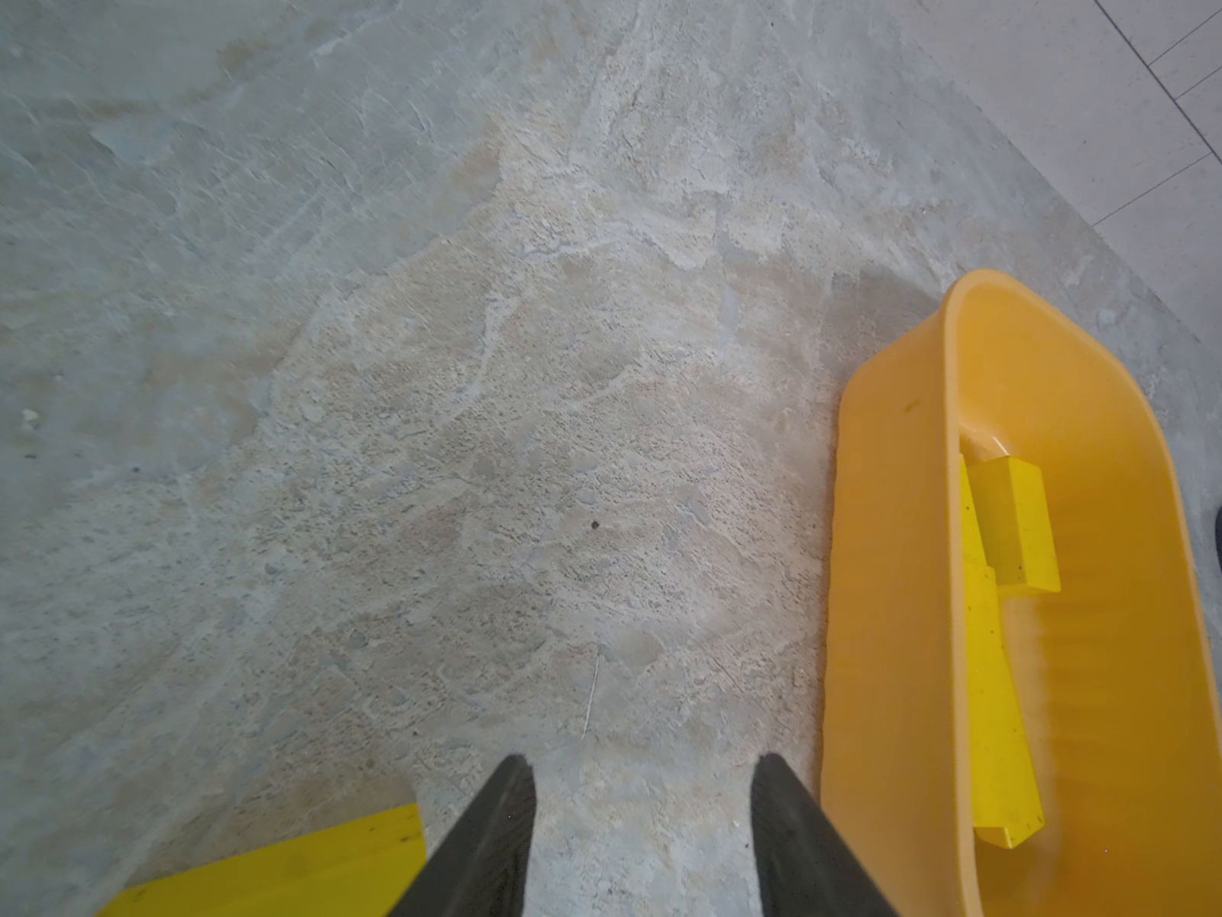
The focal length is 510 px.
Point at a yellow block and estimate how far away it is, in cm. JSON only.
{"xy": [1010, 494], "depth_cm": 23.8}
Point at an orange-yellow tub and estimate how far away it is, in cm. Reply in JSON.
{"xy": [994, 383], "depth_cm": 25.6}
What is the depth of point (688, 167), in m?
0.234
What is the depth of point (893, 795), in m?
0.154
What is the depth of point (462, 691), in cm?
14.5
